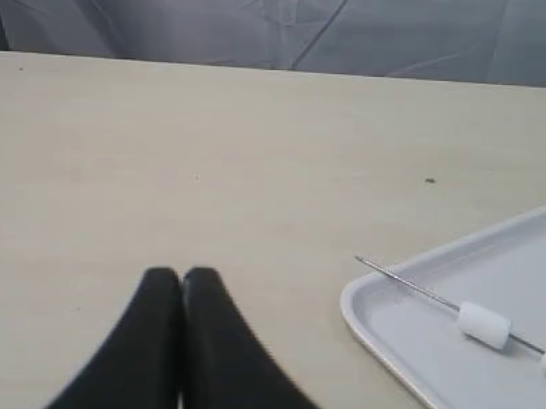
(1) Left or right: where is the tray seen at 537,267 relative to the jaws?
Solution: right
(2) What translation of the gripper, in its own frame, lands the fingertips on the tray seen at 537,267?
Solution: 9.0 inches to the right, then 6.2 inches down, then 10.7 inches forward
